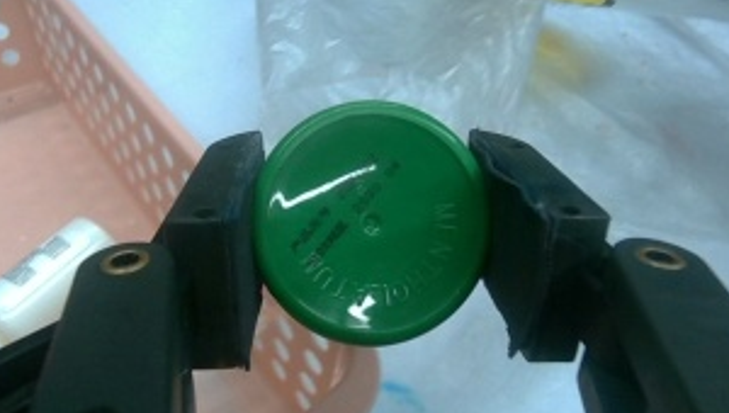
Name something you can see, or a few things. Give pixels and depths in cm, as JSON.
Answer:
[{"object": "green-capped bottle", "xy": [370, 219], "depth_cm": 8.2}]

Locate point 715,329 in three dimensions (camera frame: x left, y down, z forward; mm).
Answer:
(-36, 13, 55)

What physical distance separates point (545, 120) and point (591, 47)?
0.11 m

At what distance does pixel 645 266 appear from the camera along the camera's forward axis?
65 mm

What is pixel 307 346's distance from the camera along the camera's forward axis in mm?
166

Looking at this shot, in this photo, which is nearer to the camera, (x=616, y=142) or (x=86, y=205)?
(x=86, y=205)

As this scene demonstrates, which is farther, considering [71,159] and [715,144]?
[715,144]

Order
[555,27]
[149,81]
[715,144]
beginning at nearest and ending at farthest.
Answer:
[149,81], [715,144], [555,27]

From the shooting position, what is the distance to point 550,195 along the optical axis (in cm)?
7.3

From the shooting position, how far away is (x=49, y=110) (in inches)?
11.46

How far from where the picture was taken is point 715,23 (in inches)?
18.31

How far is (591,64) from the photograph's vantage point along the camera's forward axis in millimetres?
398

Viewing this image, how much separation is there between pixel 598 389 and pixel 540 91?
12.88 inches

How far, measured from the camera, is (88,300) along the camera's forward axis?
58 millimetres

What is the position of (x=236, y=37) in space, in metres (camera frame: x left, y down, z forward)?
(0.089, -0.117, 0.363)

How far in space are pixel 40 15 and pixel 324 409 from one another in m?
0.24

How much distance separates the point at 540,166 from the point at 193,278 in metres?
0.05

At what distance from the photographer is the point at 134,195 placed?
0.838 feet
